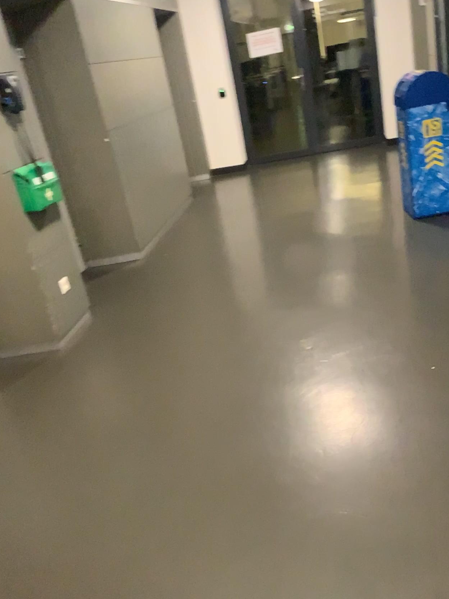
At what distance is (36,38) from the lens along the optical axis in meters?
4.23

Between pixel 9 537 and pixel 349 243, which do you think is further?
pixel 349 243

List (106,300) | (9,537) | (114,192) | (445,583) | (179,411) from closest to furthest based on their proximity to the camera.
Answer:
(445,583)
(9,537)
(179,411)
(106,300)
(114,192)

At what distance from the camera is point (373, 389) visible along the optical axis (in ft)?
8.13

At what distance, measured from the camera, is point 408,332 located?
2851mm

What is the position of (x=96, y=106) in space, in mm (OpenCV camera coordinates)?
(-1034, -1552, 4603)

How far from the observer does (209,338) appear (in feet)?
10.7

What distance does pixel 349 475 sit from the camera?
2026 mm

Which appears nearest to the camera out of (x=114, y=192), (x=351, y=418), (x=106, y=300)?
(x=351, y=418)

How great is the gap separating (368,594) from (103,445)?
1.30m

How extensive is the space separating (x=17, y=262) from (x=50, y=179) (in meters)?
0.54

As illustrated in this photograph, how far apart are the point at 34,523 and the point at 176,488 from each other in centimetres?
53

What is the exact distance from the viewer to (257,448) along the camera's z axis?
89.4 inches

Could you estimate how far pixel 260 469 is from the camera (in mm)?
2151

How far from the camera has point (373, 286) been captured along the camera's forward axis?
344 centimetres

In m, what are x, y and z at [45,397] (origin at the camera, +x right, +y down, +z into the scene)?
(-0.93, 0.51, 3.03)

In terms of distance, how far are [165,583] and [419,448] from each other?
38.6 inches

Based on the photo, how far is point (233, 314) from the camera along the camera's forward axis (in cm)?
349

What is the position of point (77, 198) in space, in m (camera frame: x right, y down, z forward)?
(-1.20, -0.83, 4.68)

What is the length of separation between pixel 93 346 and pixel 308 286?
138 cm

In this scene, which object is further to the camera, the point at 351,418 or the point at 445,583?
the point at 351,418

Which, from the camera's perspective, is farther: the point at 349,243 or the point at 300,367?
the point at 349,243

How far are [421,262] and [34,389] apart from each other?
2438mm
